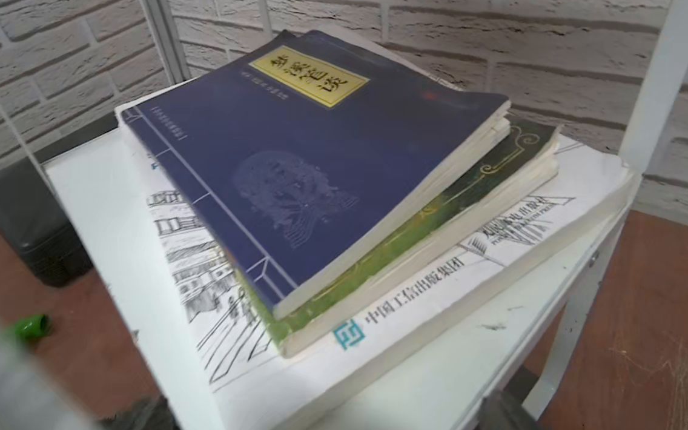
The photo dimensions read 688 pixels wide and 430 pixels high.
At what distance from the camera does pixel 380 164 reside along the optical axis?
0.175m

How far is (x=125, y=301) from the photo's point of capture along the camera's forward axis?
17.1cm

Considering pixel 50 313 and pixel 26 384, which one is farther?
pixel 50 313

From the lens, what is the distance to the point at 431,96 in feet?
0.669

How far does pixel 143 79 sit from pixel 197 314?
835 millimetres

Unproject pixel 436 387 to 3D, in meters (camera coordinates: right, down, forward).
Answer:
(0.032, 0.055, 0.146)

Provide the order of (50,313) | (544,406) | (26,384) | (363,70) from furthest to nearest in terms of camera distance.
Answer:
(50,313), (544,406), (363,70), (26,384)

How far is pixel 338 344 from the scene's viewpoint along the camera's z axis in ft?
0.490

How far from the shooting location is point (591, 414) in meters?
0.306

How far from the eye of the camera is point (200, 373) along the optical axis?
0.495 feet

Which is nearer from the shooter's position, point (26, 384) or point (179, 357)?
point (26, 384)

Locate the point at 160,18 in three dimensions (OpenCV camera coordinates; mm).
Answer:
(-336, -335, 713)

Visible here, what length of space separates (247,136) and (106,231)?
0.277ft

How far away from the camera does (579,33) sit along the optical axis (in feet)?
1.323

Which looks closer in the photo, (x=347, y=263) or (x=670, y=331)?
(x=347, y=263)

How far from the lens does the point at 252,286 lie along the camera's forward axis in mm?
146

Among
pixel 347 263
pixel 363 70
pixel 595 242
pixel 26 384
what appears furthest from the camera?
pixel 363 70

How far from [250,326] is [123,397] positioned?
263 millimetres

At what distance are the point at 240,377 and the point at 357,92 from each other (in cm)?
14.3

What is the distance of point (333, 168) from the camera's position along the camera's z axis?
0.584ft

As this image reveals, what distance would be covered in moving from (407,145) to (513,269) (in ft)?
0.212

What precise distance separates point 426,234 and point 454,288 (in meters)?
0.022

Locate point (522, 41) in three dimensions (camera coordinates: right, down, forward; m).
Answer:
(0.191, -0.175, 0.436)
